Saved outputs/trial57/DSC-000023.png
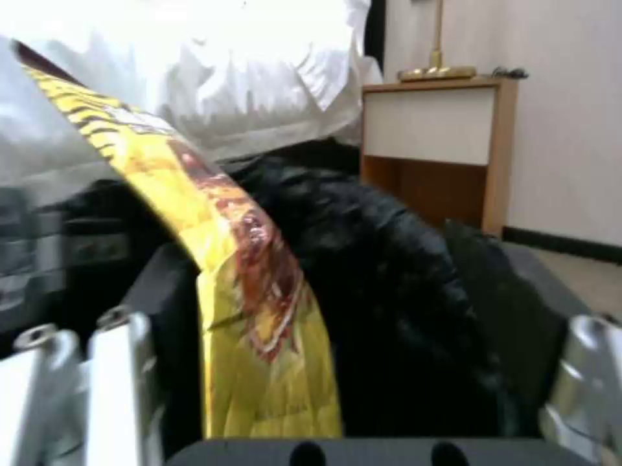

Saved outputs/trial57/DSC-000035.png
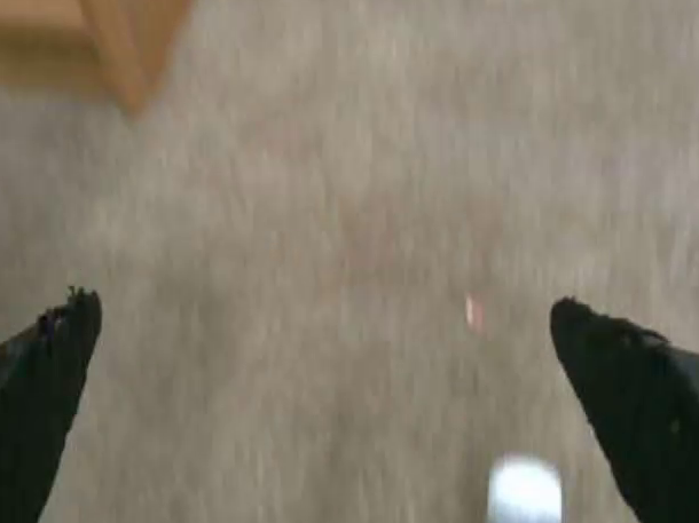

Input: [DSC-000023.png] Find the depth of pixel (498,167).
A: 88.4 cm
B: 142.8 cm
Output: A
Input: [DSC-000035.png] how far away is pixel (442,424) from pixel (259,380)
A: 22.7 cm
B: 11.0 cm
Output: B
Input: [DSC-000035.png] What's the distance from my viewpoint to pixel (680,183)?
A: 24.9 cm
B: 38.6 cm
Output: B
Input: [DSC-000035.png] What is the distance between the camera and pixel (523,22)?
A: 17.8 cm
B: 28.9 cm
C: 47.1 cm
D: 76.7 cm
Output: C
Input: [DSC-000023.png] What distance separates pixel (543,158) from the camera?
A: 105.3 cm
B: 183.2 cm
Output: A
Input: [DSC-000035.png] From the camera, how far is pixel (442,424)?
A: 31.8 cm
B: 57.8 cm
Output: A
